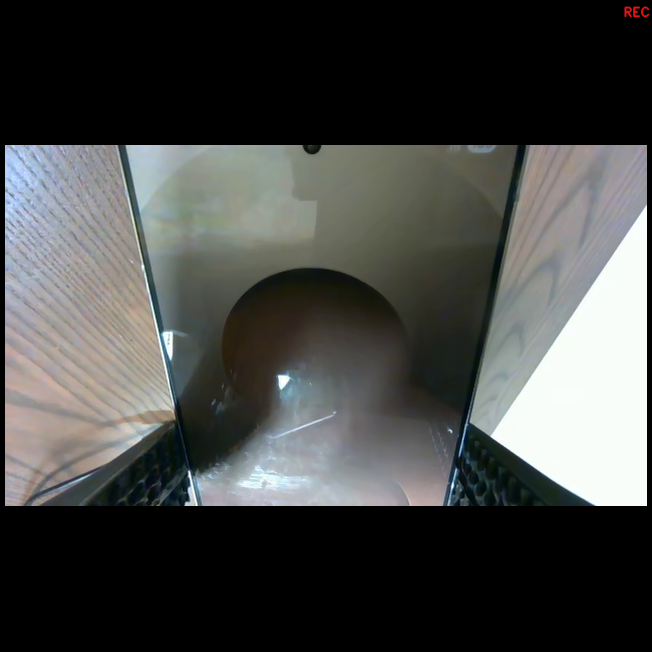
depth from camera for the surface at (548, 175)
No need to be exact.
Roughly 24 centimetres from the viewpoint.
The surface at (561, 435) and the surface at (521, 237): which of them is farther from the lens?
I think the surface at (561, 435).
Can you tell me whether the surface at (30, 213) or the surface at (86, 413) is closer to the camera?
The surface at (30, 213), by the look of it.
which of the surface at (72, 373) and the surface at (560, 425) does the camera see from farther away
The surface at (560, 425) is deeper.
